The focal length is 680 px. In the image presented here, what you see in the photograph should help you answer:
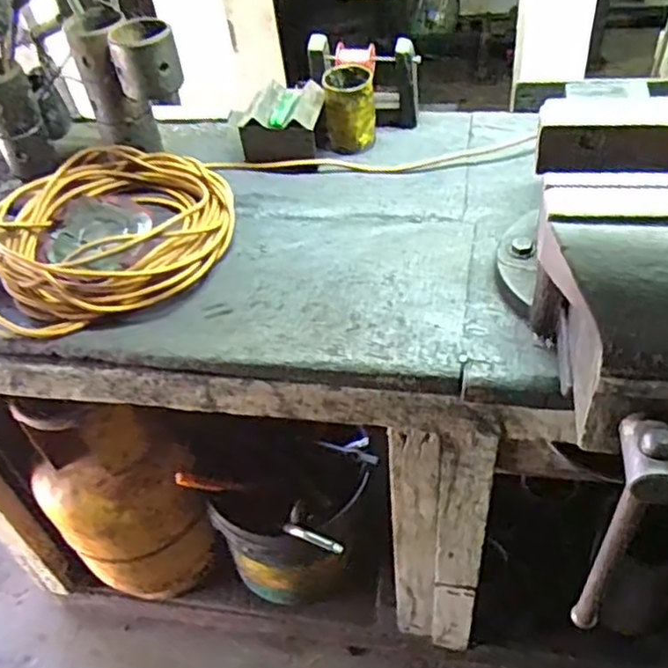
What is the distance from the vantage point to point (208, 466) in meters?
1.17

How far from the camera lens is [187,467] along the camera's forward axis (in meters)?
1.16

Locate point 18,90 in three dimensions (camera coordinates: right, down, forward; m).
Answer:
(-0.490, -0.379, 1.063)

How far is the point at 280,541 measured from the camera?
1.13 meters

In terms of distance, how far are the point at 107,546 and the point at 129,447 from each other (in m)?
0.20

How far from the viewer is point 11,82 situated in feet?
3.42

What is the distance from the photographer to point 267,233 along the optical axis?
983 mm

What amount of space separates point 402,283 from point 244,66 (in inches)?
35.93

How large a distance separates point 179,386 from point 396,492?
331mm

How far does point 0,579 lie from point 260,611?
633 mm

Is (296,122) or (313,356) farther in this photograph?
(296,122)

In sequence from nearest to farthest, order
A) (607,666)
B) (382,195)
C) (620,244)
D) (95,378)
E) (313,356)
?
(620,244) → (313,356) → (95,378) → (382,195) → (607,666)

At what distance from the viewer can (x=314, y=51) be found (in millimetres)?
1046

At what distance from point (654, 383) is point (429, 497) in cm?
47.3

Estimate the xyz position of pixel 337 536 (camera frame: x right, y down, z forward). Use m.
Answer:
(0.006, 0.354, 1.178)

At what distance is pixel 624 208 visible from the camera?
0.51m

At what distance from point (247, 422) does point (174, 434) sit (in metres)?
0.12

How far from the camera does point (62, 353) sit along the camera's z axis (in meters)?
0.89

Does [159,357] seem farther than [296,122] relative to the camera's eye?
No

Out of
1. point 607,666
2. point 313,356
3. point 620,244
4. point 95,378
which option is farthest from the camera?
point 607,666

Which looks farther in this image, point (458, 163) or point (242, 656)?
point (242, 656)

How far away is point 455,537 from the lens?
1007mm

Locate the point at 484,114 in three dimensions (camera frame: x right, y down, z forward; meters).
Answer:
(0.257, -0.374, 1.158)
